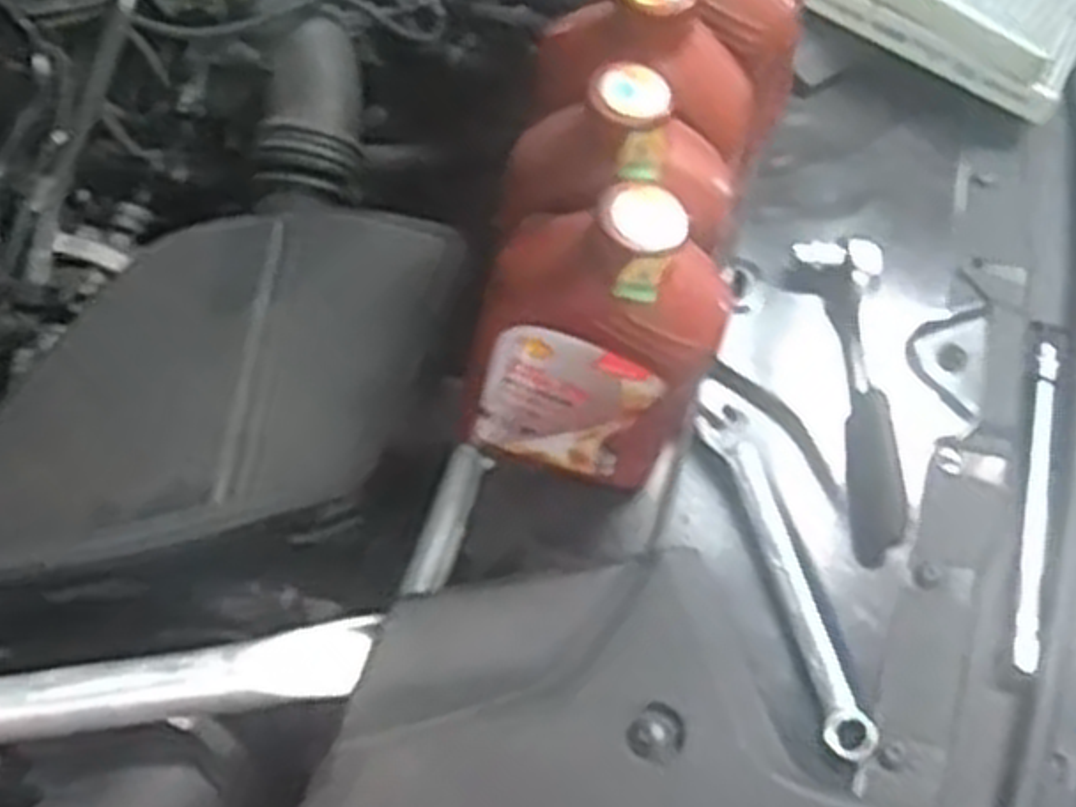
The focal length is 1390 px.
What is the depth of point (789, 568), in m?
0.746
